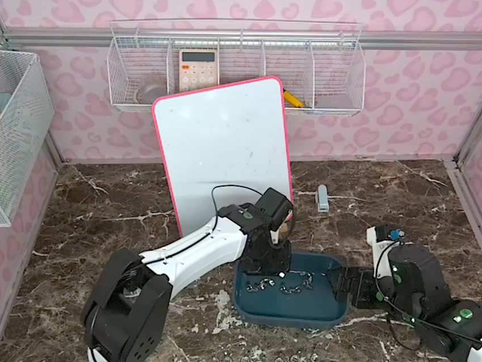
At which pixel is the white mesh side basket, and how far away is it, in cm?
(8, 108), 79.3 cm
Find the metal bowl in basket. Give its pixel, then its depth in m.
(149, 93), 0.948 m
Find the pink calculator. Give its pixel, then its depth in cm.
(198, 67), 96.2 cm
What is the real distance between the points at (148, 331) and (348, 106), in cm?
72.1
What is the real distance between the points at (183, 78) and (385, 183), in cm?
62.0
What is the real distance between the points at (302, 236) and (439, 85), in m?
0.53
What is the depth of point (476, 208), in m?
1.16
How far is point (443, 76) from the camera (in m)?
1.07
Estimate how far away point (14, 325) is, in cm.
92.6
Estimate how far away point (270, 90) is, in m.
0.90
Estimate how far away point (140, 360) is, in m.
0.54
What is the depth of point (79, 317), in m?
0.93
